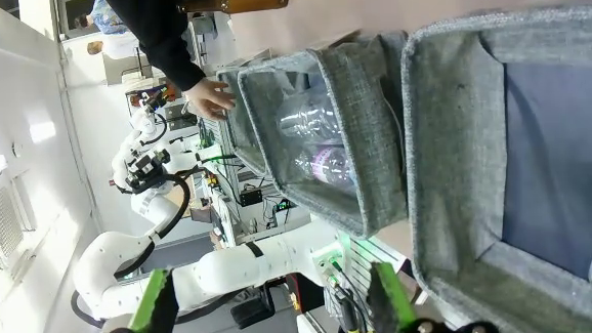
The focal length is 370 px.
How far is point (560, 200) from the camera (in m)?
0.221
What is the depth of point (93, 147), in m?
5.400
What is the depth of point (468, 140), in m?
0.296
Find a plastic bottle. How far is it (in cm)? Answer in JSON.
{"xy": [307, 117], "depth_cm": 52.2}
